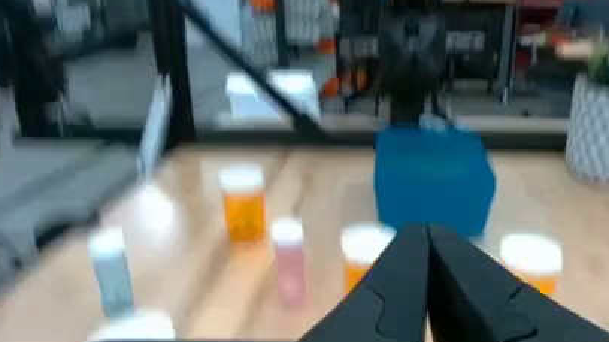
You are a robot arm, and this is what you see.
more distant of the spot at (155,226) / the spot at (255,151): the spot at (255,151)
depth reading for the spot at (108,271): 402 mm
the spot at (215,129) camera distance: 809 mm
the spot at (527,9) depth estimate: 3718 mm
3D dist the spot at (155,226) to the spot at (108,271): 156 mm
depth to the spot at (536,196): 565 mm
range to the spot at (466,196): 460 mm
